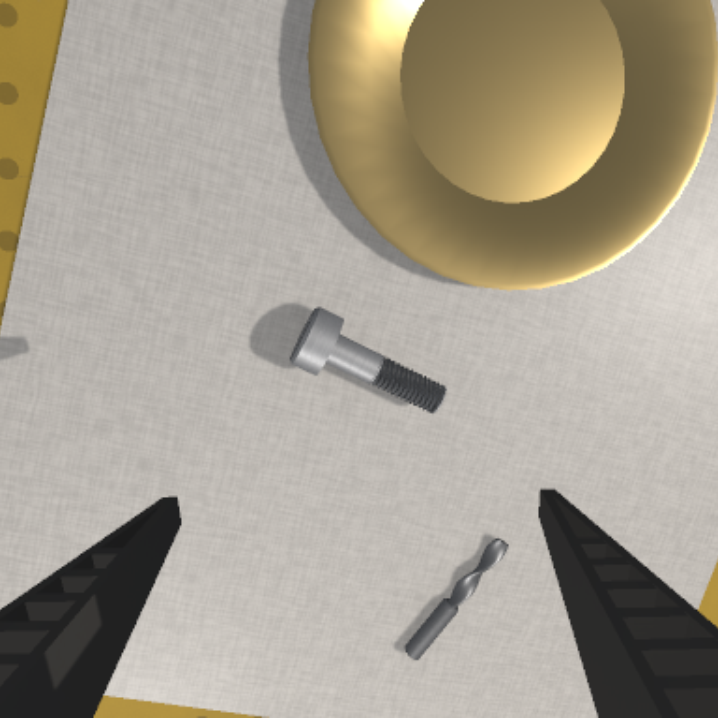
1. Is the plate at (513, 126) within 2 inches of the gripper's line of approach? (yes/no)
no
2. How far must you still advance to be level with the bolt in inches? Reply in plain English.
Around 6.5 inches forward.
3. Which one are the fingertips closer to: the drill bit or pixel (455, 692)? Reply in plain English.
It's the drill bit.
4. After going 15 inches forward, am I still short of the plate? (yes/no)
no
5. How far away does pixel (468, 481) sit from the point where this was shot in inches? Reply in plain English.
Its depth is about 13.3 inches.
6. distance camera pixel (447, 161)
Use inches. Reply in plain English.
Roughly 11.8 inches from the viewpoint.
